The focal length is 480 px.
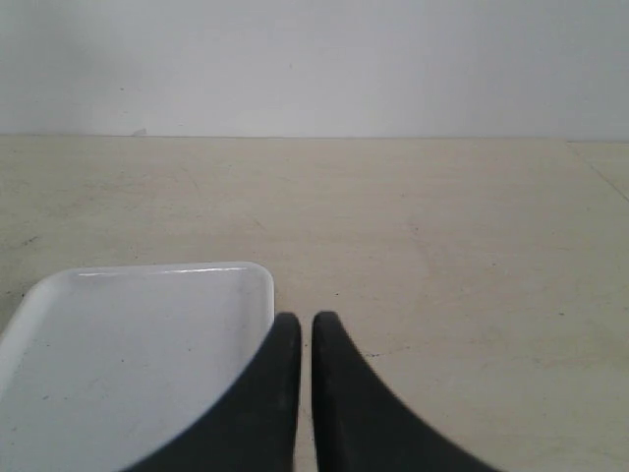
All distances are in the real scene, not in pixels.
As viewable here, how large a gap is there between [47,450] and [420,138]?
0.566m

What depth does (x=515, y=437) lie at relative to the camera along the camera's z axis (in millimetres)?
300

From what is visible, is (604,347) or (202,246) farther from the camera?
(202,246)

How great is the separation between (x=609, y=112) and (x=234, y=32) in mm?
516

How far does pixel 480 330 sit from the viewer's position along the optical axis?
37.5 centimetres

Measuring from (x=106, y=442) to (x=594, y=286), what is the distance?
1.299ft

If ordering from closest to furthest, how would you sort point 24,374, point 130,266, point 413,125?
point 24,374
point 130,266
point 413,125

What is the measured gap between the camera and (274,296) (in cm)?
40.4

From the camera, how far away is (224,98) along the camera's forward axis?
653 mm

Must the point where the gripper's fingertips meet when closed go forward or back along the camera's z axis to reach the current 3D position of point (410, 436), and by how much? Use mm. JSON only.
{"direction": "back", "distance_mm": 53}

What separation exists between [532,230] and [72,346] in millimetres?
430

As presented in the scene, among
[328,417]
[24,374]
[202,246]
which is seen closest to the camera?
[328,417]

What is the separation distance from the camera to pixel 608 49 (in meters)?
0.618

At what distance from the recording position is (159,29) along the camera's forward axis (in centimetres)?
60.0

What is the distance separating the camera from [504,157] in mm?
642

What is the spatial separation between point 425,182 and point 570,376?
28.7 cm

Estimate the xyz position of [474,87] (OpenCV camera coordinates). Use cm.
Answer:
(21.4, -17.0, 64.5)

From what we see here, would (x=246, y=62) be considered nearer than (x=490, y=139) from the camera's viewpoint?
Yes

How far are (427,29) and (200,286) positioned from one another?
0.419 meters

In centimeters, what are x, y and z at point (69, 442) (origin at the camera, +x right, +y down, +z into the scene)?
(-14.5, 13.6, 29.2)

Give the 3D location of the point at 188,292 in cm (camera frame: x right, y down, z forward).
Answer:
(-10.4, 6.5, 40.6)

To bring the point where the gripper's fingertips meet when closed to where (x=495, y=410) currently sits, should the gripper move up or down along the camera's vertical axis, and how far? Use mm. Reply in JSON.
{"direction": "down", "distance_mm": 95}

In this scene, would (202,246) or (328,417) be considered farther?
(202,246)

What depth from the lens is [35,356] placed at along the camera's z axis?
0.348 meters

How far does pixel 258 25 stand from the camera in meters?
0.597

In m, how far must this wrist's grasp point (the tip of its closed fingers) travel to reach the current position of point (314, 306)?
0.279

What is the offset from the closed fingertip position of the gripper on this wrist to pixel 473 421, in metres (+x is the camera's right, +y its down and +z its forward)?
(0.102, 0.099, 0.189)
